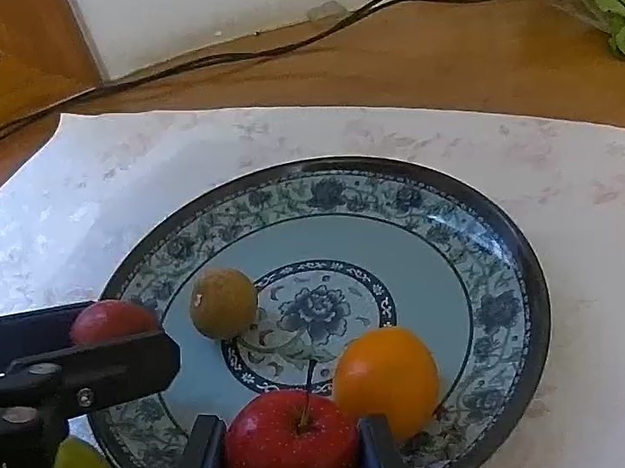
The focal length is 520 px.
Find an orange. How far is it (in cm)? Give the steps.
Location: (385, 371)
Edges: (341, 355), (438, 402)
Size in the image = sqrt((438 - 341)^2 + (402 - 355)^2) = 108 px
Physical size: about 3.2 cm
Depth = focal length * physical size / size in the image = 520 * 3.2 / 108 = 15.4 cm
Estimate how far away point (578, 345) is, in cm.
17.0
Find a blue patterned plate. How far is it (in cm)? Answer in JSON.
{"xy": [347, 245], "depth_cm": 22.4}
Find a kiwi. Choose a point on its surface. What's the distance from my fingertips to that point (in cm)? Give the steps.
Where the fingertips would meet: pixel (298, 446), depth: about 12.9 cm
Kiwi: pixel (225, 295), depth: about 18.9 cm
Ahead = object depth - fingertip depth = 18.9 - 12.9 = 6.0 cm
Right of the fingertips: about -2.6 cm
Down from the fingertips: about -3.9 cm
Straight-line distance = sqrt(ahead^2 + right^2 + down^2) = sqrt(6.0^2 + (-2.6)^2 + (-3.9)^2) = 7.6 cm
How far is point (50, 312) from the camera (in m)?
0.164
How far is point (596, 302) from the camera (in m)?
0.179
